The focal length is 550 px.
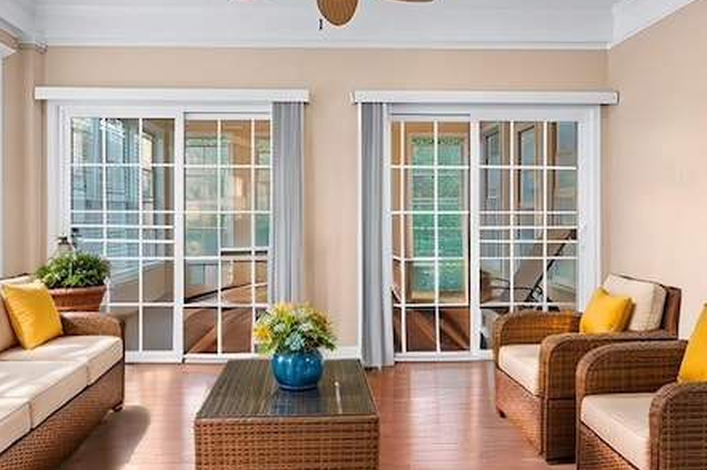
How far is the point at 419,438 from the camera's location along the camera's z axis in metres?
3.25

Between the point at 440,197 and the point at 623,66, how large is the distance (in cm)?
184

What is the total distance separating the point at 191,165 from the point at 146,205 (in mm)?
524

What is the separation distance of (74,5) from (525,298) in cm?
459

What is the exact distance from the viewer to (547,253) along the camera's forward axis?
499 centimetres

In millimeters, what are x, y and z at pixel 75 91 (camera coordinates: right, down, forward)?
(-2301, -1187, 4405)

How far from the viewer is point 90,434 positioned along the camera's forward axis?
3.23m

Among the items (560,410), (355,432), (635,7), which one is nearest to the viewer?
(355,432)

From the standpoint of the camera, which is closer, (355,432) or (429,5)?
(355,432)

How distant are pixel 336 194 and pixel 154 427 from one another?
232 centimetres

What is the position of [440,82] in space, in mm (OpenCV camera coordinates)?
(747, -1319, 4717)

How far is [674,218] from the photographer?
3980 mm

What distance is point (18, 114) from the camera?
4.34m

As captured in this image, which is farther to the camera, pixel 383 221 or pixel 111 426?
pixel 383 221

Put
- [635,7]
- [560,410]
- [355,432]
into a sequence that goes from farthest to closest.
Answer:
[635,7] → [560,410] → [355,432]

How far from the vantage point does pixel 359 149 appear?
4640 millimetres

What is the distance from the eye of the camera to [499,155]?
4.91 metres

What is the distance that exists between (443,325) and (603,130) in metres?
2.20

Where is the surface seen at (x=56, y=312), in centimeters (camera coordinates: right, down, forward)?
(-197, 51, 358)

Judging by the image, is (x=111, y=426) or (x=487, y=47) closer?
(x=111, y=426)

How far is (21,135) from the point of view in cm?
439

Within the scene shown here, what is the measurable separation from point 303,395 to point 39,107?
358 cm

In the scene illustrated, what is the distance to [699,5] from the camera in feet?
12.1
